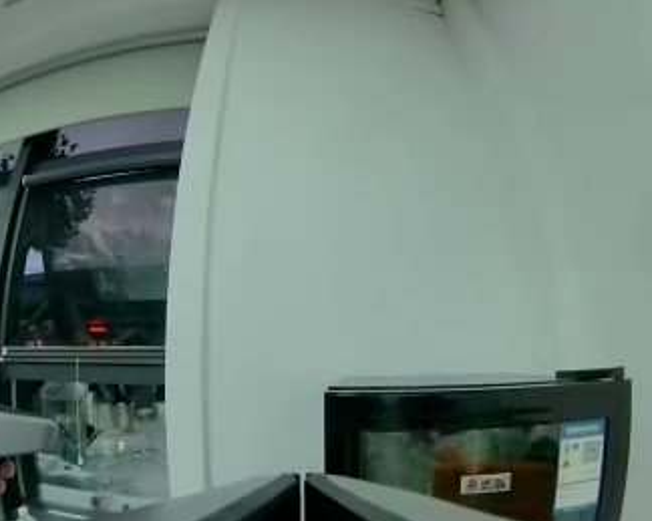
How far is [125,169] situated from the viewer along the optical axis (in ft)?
3.628

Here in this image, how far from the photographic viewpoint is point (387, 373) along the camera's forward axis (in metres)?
0.713

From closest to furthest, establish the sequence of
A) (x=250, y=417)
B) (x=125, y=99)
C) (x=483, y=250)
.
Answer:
(x=250, y=417), (x=483, y=250), (x=125, y=99)

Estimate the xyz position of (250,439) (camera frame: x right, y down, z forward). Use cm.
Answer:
(-18.1, 42.3, 62.8)

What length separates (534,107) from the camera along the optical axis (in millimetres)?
867

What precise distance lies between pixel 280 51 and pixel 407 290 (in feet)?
3.170

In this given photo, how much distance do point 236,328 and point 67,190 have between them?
1.100 metres

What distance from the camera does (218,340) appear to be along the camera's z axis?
2.304 feet

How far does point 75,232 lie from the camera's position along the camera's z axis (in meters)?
1.054

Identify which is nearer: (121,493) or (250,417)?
(250,417)

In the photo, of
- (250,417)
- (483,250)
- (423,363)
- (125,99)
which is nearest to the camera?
(250,417)

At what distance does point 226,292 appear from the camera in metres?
0.744

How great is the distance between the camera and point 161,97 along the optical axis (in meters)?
1.147

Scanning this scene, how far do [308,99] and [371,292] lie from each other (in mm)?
662

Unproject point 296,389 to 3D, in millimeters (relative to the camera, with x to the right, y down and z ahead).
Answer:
(-69, 307, 679)

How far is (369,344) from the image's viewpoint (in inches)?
28.83

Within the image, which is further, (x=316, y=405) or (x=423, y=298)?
(x=423, y=298)

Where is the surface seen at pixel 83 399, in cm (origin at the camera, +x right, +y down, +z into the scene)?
(-91.5, 48.0, 86.1)

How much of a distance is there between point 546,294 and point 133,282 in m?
1.355

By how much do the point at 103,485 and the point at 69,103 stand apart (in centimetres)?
168.8

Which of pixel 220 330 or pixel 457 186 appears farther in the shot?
pixel 457 186

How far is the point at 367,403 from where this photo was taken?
1.111ft

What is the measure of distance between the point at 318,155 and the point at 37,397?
4.703ft
